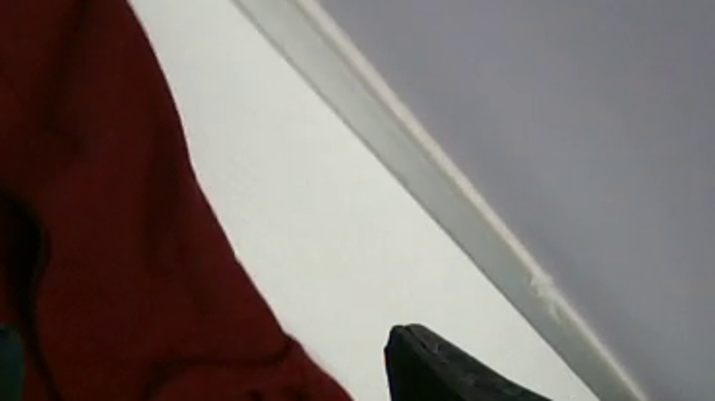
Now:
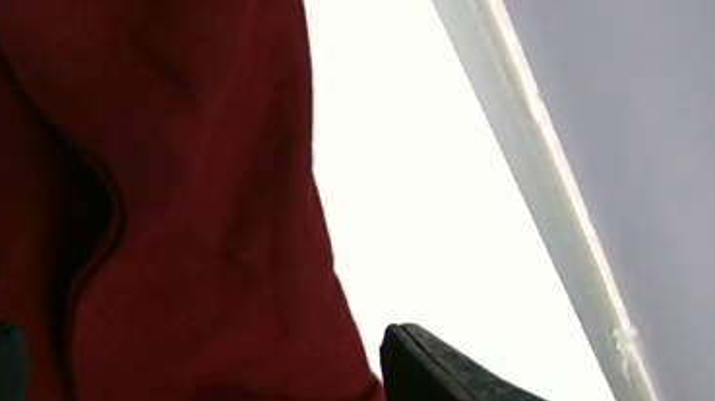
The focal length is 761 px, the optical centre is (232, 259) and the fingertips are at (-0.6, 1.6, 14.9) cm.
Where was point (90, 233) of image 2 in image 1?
[36, 255]
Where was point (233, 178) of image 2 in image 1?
[136, 201]
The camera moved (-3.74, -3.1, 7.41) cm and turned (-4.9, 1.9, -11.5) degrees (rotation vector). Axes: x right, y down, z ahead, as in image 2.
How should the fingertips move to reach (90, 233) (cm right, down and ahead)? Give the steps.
Same point in image 1: (36, 255)
Lens distortion: small
With the camera's turn undone = (36, 255) rotated by (4.9, -1.9, 11.5) degrees = (19, 148)
Shift in y = 148 − 233 = -85 px
Pixels from centre = 148 − 259 = -111 px
Depth = (focal length × move down − pixels from centre × move ahead) ÷ shift = (761 × (-3.1) − (-111) × 7.41) ÷ (-85) = (-2359.1 − (-822.51)) ÷ (-85) = -1536.59 ÷ (-85) = 18.1 cm
Right of the camera = (x − centre x) × depth ÷ focal length = (90 − 232) × 18.1 ÷ 761 = -3.4 cm
Down from the camera = (y − centre y) × depth ÷ focal length = (233 − 259) × 18.1 ÷ 761 = -0.6 cm
Offset = (right, down, depth) − fingertips = (-3.4, -0.6, 18.1) − (-0.6, 1.6, 14.9) = (-2.8, -2.2, 3.2) cm
Is that point where the fingertips would close? no
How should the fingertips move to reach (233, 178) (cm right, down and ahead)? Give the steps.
Same point in image 1: (136, 201)
Lens distortion: small
With the camera's turn undone = (136, 201) rotated by (4.9, -1.9, 11.5) degrees = (129, 114)
Shift in x = 129 − 233 = -104 px
Pixels from centre = 129 − 232 = -103 px
Depth = (focal length × move right − pixels from centre × move ahead) ÷ shift = (761 × (-3.74) − (-103) × 7.41) ÷ (-104) = (-2846.14 − (-763.23)) ÷ (-104) = -2082.91 ÷ (-104) = 20.0 cm
Right of the camera = (x − centre x) × depth ÷ focal length = (233 − 232) × 20.0 ÷ 761 = 0.0 cm
Down from the camera = (y − centre y) × depth ÷ focal length = (178 − 259) × 20.0 ÷ 761 = -2.1 cm
Offset = (right, down, depth) − fingertips = (0.0, -2.1, 20.0) − (-0.6, 1.6, 14.9) = (0.6, -3.7, 5.1) cm
Is that point where the fingertips would close? no
